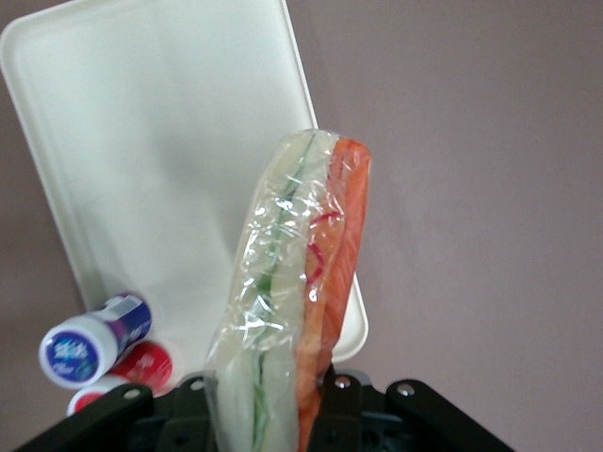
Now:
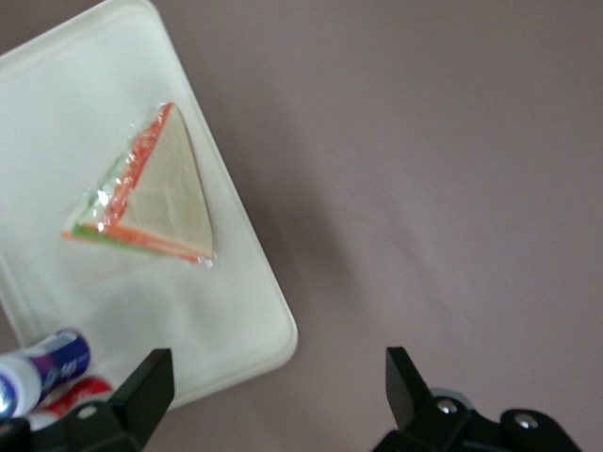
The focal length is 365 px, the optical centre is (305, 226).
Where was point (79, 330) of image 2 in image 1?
[143, 295]
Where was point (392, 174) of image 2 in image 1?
[490, 191]
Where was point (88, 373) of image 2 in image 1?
[147, 338]
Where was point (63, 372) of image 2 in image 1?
[131, 336]
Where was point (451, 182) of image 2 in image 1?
[548, 209]
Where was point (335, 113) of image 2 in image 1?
[446, 119]
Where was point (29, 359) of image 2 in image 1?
[106, 323]
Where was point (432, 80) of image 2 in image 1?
[553, 101]
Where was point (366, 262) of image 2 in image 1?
[445, 273]
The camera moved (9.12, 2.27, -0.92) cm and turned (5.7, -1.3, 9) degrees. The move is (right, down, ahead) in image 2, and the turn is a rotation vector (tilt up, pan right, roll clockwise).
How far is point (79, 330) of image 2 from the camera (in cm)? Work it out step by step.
Match in image 1: (143, 295)
Lens distortion: small
With the camera's turn undone = (143, 295) rotated by (-5.7, 1.3, -9) degrees = (164, 357)
Disparity in x = 164 - 79 = 85 px
Pixels from centre = 164 - 305 = -141 px
Depth = (focal length * move right - pixels from centre * move ahead) / disparity = (365 * 9.12 - (-141) * (-0.92)) / 85 = (3328.8 - 129.72) / 85 = 3199.08 / 85 = 37.6 cm
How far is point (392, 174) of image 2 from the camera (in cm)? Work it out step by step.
Match in image 1: (490, 191)
Lens distortion: small
With the camera's turn undone = (490, 191) rotated by (-5.7, 1.3, -9) degrees = (494, 198)
Disparity in x = 494 - 392 = 102 px
Pixels from centre = 494 - 305 = 189 px
Depth = (focal length * move right - pixels from centre * move ahead) / disparity = (365 * 9.12 - 189 * (-0.92)) / 102 = (3328.8 - (-173.88)) / 102 = 3502.68 / 102 = 34.3 cm
